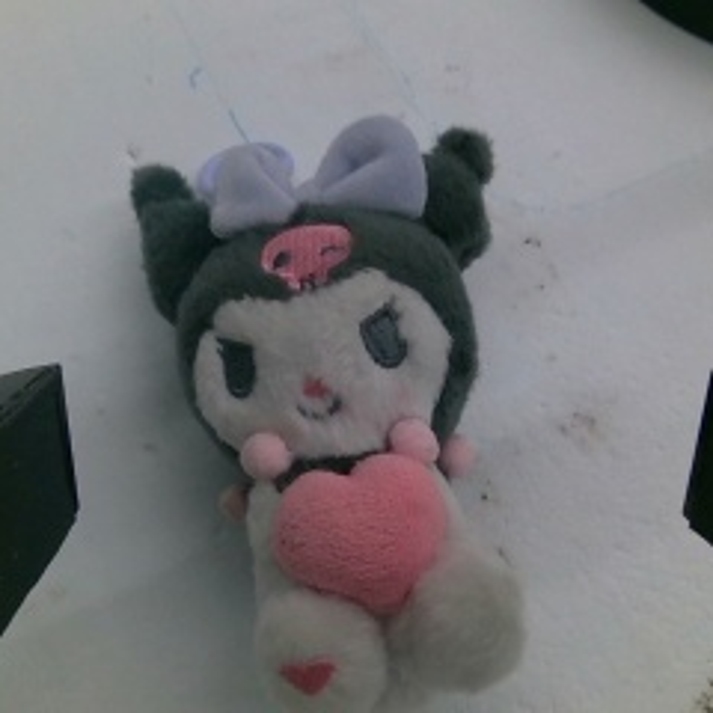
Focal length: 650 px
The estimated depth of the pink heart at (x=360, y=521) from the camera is 104 mm.
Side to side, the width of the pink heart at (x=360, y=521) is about 26 mm.
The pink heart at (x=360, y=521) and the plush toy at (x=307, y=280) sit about 46 mm from each other.
